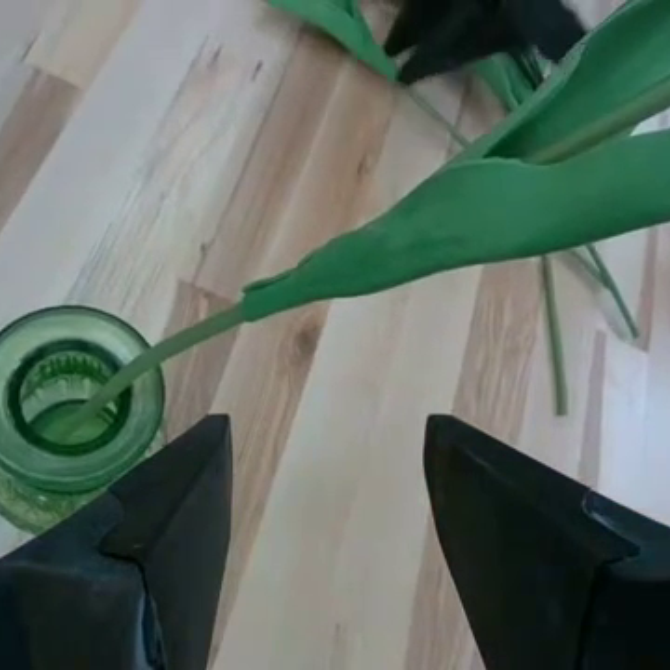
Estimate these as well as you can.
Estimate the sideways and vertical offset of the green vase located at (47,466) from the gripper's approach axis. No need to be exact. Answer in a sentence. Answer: Aligning the claw with the green vase located at (47,466) in the tool frame takes 3 in left and 1 in down.
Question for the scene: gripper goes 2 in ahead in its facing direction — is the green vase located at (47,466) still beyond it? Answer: no
